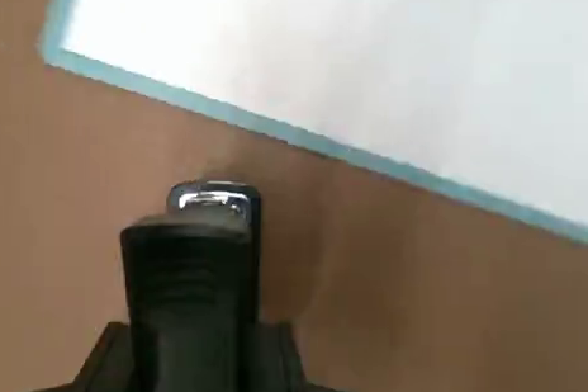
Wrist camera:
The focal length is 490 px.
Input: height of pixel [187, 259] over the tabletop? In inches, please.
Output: Roughly 5.7 inches.
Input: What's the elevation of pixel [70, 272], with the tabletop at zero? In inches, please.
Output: Roughly 0.0 inches.
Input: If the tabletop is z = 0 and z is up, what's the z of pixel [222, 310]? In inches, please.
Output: Roughly 5.6 inches.
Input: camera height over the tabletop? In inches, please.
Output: Roughly 10.1 inches.
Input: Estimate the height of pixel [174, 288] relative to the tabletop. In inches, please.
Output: Roughly 5.7 inches.
